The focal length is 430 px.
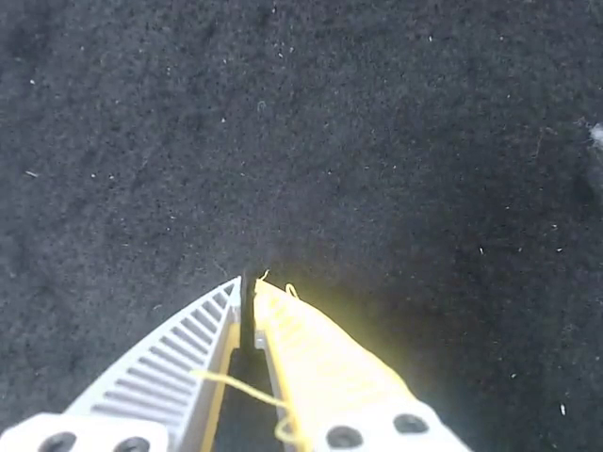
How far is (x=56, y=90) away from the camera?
0.446 feet

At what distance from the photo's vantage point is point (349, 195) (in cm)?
14.1

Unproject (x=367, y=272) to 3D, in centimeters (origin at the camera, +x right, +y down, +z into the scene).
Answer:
(2.5, 1.7, 13.9)

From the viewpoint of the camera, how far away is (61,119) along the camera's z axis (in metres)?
0.135

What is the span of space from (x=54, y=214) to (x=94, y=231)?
0.013 metres

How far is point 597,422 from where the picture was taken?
0.460 ft

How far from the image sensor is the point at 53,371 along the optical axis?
0.426 ft

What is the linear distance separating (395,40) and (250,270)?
90 millimetres

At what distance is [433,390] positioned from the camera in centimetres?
13.7

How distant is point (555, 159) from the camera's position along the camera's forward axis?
0.145 metres

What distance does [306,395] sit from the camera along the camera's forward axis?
0.082m

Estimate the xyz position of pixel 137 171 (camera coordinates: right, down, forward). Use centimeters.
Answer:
(-4.9, -1.6, 13.6)

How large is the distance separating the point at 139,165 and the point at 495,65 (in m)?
0.123

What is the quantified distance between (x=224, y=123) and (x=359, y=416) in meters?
0.098

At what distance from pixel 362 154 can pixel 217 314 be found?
0.229ft

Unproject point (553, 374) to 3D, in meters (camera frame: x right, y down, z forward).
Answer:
(0.086, 0.050, 0.141)

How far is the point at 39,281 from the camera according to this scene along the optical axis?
132mm

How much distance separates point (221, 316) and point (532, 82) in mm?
129
